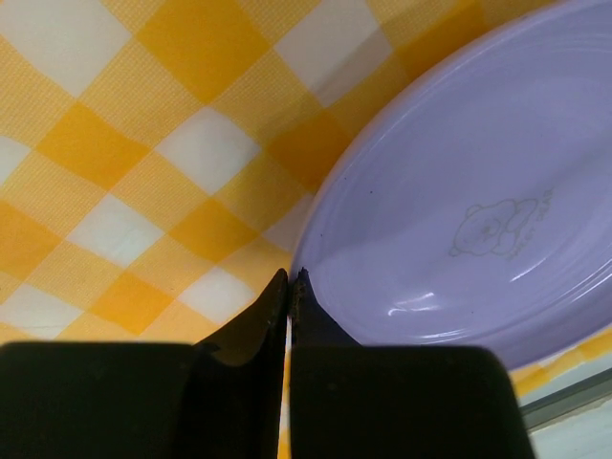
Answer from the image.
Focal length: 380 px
> how far apart the point at (481, 174) and the point at (270, 57)
I need it in centimetres. No need to be exact.
9
> Is the point at (375, 331) further back in the scene than the point at (270, 57)? Yes or no?
yes
> Please estimate how far the point at (375, 331) lies from the point at (353, 21). I need it in centimetres. No need to be exact.
15
> How far away from the viewer does the point at (353, 21) sit? I need it in centimetres. No need to be exact.
11
